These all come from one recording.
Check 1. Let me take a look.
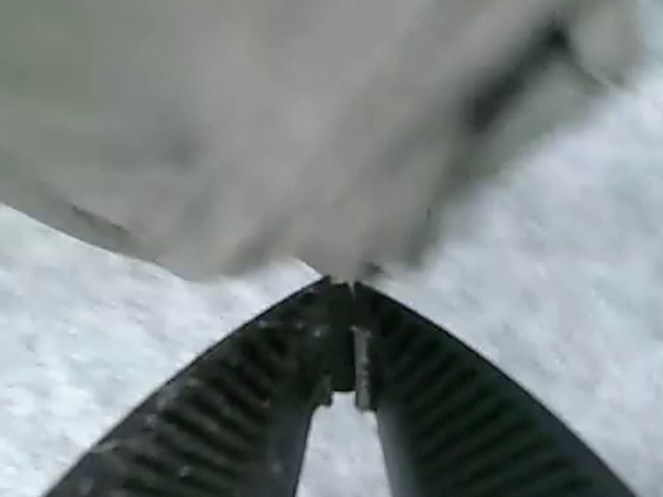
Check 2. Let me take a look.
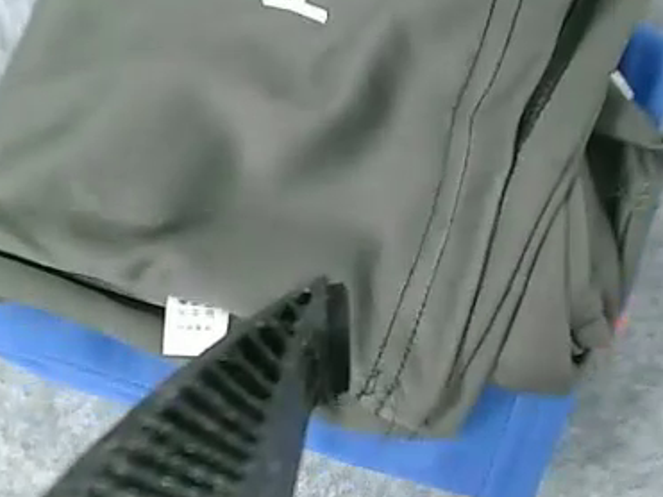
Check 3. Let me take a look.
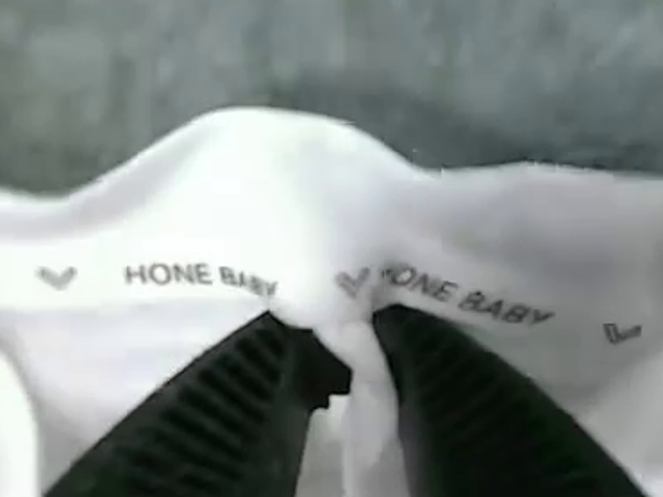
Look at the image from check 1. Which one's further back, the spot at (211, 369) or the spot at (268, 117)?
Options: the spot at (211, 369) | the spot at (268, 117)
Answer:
the spot at (268, 117)
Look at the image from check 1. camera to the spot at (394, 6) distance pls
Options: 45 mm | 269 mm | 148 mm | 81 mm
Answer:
148 mm
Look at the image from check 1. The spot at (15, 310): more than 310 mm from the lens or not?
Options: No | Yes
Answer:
No
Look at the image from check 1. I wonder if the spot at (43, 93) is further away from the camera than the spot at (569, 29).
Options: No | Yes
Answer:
Yes
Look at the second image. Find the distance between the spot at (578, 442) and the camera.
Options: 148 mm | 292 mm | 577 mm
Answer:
292 mm
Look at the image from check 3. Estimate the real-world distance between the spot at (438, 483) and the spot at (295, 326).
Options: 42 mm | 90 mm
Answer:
42 mm
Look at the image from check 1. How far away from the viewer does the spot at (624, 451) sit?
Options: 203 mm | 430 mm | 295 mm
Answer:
203 mm
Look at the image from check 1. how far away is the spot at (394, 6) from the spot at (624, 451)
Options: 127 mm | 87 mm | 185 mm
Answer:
127 mm
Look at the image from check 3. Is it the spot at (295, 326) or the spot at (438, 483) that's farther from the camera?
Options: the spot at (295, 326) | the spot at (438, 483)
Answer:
the spot at (295, 326)
